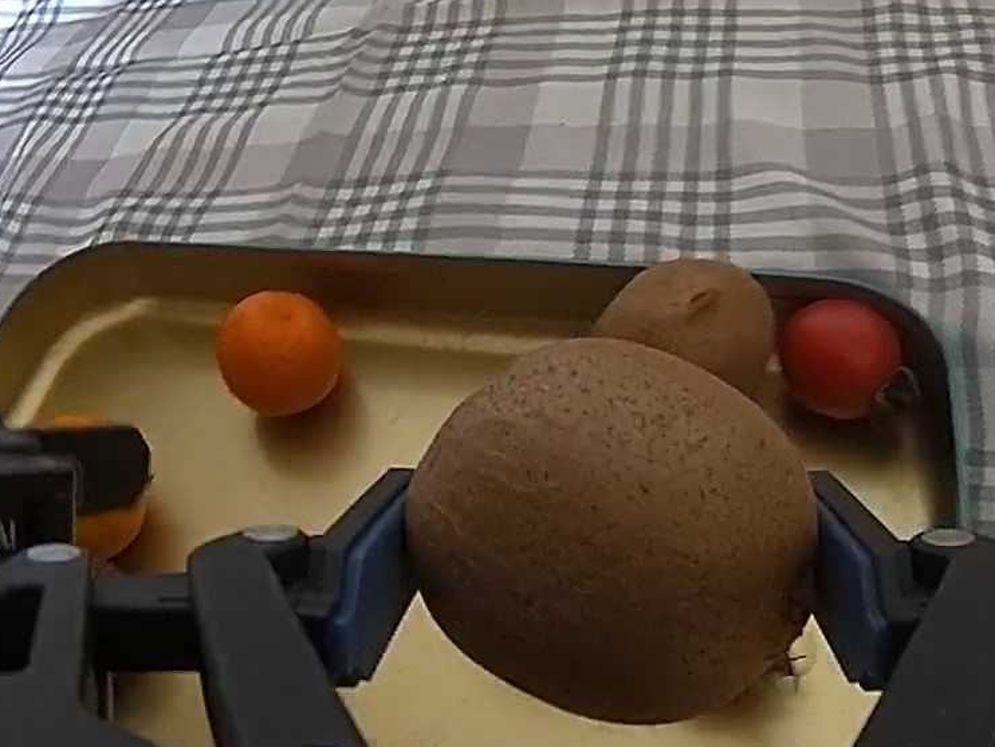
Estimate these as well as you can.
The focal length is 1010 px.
Width-wise, the large brown kiwi at 613,534 comes in at 2 inches.
The camera sees the large brown kiwi at 613,534 at a depth of 4 inches.
